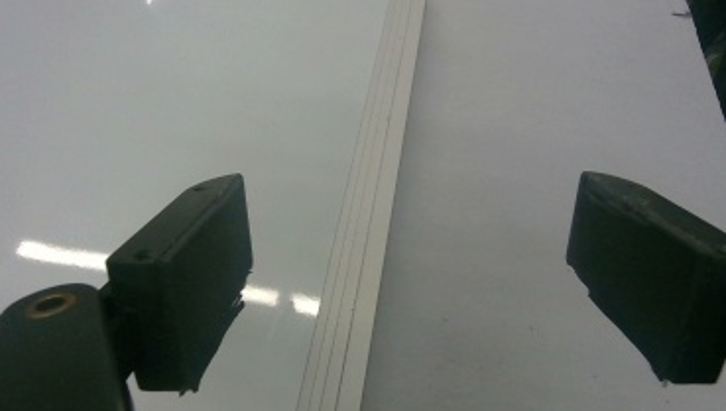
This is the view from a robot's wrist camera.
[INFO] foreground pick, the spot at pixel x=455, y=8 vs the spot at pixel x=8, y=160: the spot at pixel x=8, y=160
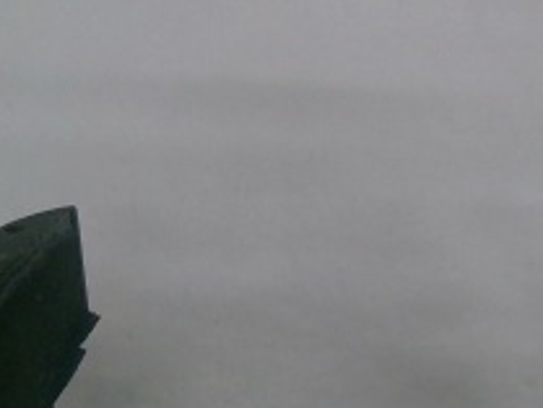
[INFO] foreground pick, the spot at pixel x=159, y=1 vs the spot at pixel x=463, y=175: the spot at pixel x=463, y=175
